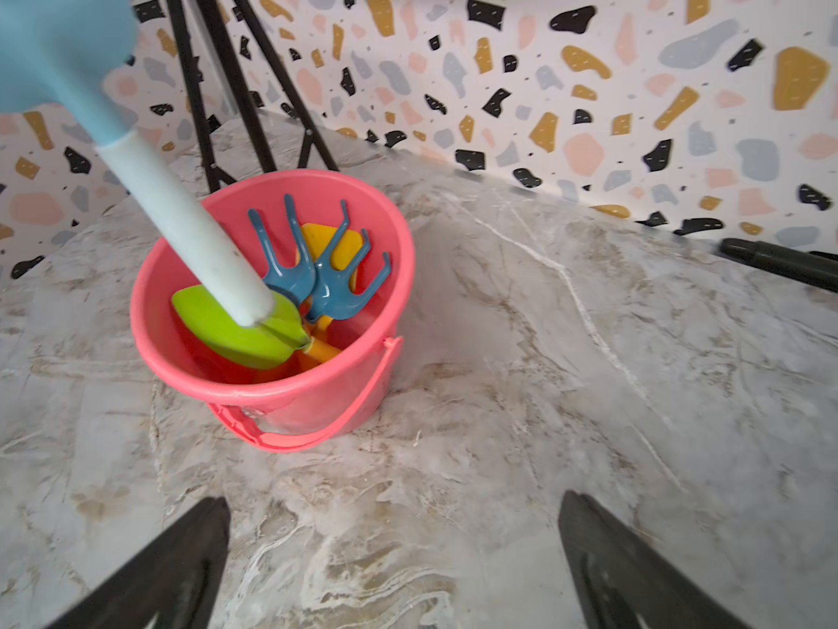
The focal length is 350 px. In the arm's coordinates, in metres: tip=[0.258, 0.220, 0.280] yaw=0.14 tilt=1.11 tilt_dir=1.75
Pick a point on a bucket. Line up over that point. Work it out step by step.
Bucket: at (309, 407)
Going straight down, the gripper lands at: (417, 571)
Error right in the image ≈ -0.075 m
Error up in the image ≈ 0.085 m
Image right, in the arm's axes = (cos(yaw), sin(yaw)) = (cos(0.14), sin(0.14)) = (0.990, 0.140)
Image up, in the arm's axes = (-sin(yaw), cos(yaw)) = (-0.140, 0.990)
Move = error right × image right + error up × image up = -0.075 × (0.990, 0.140) + 0.085 × (-0.140, 0.990) = (-0.086, 0.074) m
Goal = tip + move = (0.258, 0.220) + (-0.086, 0.074) = (0.172, 0.294) m
Length of the move = √((-0.086)² + 0.074²) = 0.113 m
Lined up already (within 0.02 m)? 0.113 ≥ 0.02, so no
